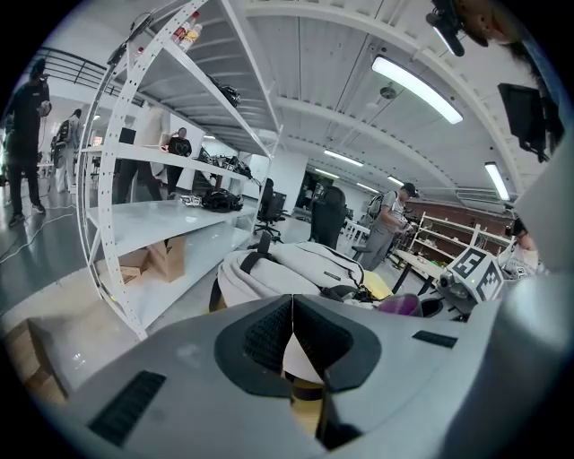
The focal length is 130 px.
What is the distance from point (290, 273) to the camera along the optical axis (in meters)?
0.277

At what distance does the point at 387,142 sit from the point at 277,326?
137.45 inches

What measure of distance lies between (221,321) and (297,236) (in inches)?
135.45

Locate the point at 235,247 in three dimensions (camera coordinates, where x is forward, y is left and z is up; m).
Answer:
(1.661, 0.691, -0.243)

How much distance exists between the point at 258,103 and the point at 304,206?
4337 millimetres

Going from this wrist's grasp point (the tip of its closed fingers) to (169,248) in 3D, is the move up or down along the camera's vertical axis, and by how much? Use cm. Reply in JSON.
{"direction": "down", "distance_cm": 7.5}

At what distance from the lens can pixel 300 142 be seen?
422.2 centimetres

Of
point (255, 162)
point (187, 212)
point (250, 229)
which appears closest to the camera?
point (187, 212)

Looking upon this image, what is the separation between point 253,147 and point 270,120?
1.425 ft

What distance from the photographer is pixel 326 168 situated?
497.6cm

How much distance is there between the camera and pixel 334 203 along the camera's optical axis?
1078 millimetres

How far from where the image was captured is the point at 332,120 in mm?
2260

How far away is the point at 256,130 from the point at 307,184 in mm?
3483

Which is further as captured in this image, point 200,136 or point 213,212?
point 200,136

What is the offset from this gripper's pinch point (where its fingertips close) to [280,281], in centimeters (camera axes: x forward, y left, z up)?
(13.1, 2.5, -4.3)

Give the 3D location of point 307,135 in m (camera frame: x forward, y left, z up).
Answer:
(3.708, -0.544, 2.884)

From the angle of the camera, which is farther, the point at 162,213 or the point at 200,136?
the point at 200,136

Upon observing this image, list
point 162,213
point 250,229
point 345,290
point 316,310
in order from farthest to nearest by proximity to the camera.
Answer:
1. point 250,229
2. point 162,213
3. point 345,290
4. point 316,310

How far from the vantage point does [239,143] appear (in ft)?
5.032

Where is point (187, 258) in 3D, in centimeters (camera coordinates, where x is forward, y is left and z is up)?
(109.2, 95.6, -28.0)

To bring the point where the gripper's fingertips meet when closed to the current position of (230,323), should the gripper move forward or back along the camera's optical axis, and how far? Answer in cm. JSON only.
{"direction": "back", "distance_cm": 5.3}

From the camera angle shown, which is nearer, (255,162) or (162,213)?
(162,213)

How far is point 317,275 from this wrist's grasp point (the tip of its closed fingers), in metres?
0.205

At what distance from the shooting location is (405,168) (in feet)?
10.047

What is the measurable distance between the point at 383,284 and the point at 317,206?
919 millimetres

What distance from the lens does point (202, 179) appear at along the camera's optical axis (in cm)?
383.1

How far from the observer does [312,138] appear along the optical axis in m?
3.783
